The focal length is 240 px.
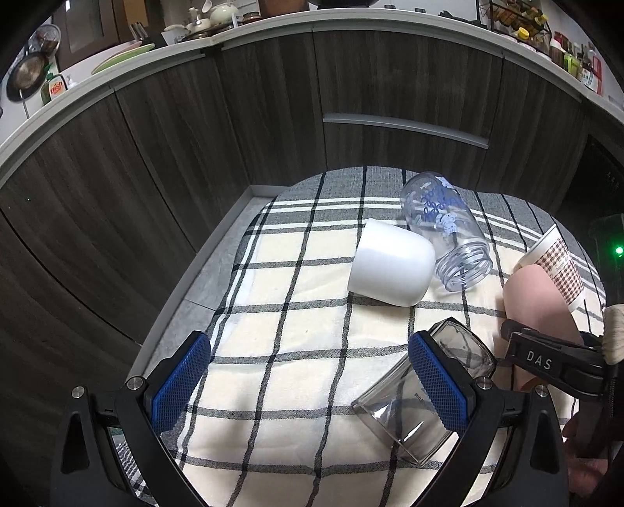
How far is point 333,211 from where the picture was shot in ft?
1.01

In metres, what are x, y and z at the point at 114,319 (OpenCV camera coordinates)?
(-0.568, 0.162, 0.513)

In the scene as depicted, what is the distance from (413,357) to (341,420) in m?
0.10

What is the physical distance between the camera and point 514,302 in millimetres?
161

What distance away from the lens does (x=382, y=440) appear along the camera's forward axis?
0.471 ft

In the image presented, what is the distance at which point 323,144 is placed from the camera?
82.7 centimetres

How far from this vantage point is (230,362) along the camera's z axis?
198mm

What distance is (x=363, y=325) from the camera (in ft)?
0.68

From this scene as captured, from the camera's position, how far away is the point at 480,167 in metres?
0.65

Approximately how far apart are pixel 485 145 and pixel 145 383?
95.3 cm

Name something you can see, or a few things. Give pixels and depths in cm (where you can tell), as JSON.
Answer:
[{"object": "smoky square glass", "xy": [424, 409]}, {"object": "cloth", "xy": [272, 319], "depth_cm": 22.2}, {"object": "white cup", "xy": [390, 265], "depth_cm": 17.7}]

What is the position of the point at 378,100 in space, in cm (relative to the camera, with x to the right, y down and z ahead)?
(22.3, -53.4, 62.5)

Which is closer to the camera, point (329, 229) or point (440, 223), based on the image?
point (440, 223)

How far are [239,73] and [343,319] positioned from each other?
3.022ft

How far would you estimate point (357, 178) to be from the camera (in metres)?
0.35

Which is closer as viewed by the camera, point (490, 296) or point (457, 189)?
point (490, 296)

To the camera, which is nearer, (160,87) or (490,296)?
(490,296)

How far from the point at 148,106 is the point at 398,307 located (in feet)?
2.56
